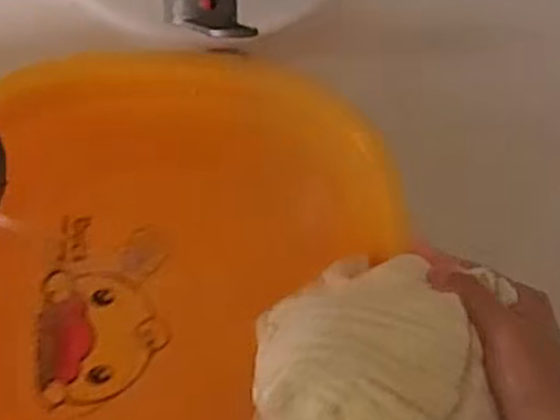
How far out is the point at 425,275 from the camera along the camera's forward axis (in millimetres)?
411

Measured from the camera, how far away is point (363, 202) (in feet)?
1.605

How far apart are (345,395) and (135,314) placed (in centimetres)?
22.2

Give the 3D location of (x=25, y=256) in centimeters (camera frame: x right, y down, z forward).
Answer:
(-15.8, 2.8, 52.2)

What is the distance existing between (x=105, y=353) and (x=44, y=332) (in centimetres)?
4.1

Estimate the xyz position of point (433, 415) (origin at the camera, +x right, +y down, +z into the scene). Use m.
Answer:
(0.072, 0.095, 0.360)

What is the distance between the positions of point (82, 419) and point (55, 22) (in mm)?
258

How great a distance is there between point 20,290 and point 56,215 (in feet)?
0.198

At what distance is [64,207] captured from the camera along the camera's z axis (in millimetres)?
553

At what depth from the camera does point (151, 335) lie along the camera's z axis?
0.527 m

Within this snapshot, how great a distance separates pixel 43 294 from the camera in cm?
53.7

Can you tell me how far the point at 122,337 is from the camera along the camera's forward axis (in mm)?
528

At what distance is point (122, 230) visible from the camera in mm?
549

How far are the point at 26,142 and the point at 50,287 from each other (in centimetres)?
9.5

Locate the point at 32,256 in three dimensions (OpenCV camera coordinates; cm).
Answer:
(-15.5, 2.9, 52.8)

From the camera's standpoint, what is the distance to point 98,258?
1.787ft

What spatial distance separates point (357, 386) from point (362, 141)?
0.181 metres

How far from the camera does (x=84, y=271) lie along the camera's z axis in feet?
1.778
